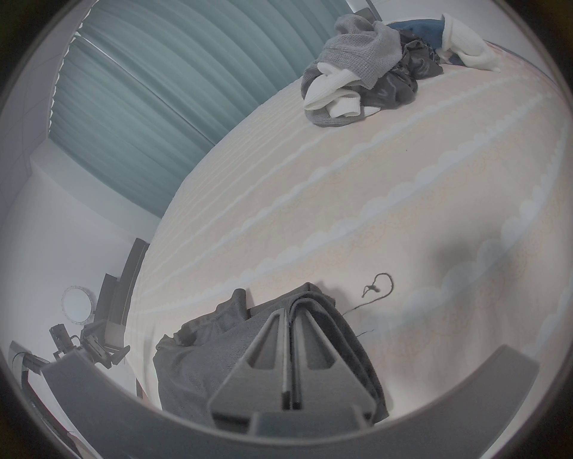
- camera range to the spot at x=338, y=282: 107 millimeters.
- distance camera to the spot at x=361, y=329: 83 millimeters.
- spatial distance the spot at x=338, y=282 to the spot at x=332, y=300: 13 millimeters.
